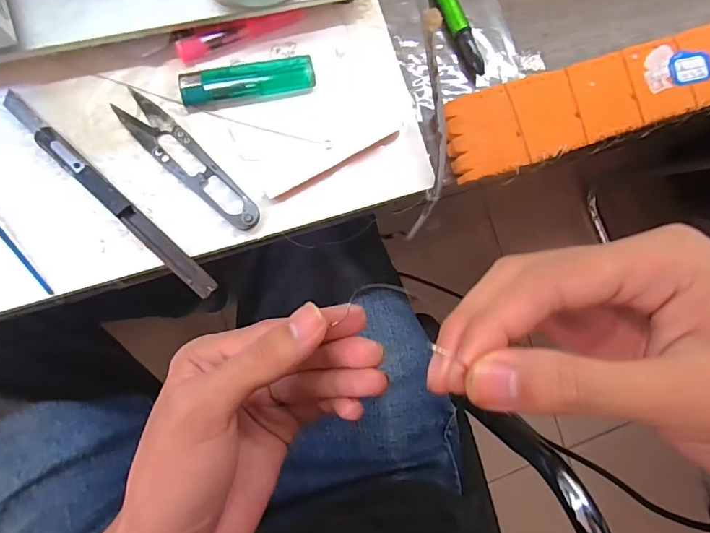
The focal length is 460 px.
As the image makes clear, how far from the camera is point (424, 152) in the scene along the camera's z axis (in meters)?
0.29

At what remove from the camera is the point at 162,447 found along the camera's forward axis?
17.6cm

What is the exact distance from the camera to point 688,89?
0.32 meters

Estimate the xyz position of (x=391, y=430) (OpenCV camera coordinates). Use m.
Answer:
(0.029, 0.135, 0.378)

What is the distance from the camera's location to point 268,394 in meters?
0.23

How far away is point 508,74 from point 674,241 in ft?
0.66

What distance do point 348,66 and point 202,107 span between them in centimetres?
9.3

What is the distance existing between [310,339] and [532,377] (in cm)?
8.7

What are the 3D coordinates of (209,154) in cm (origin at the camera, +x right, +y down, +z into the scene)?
(-8.5, -6.5, 26.5)

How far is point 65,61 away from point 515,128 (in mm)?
267

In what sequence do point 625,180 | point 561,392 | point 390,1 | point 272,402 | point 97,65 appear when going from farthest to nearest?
point 625,180 > point 390,1 > point 97,65 > point 272,402 > point 561,392

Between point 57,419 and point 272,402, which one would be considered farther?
point 57,419

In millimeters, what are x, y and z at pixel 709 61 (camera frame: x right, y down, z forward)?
(242, -141, 318)

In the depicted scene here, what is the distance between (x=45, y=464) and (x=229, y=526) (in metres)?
0.23

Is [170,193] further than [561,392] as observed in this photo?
Yes

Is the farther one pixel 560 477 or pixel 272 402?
pixel 560 477

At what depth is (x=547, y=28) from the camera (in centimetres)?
31.5

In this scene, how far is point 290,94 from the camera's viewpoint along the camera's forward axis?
0.28 metres

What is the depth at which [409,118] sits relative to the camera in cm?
29.2

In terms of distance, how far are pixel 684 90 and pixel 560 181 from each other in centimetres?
74.2

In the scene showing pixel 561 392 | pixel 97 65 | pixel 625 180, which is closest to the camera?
pixel 561 392

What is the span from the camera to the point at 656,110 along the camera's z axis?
12.22 inches

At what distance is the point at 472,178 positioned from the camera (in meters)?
0.29
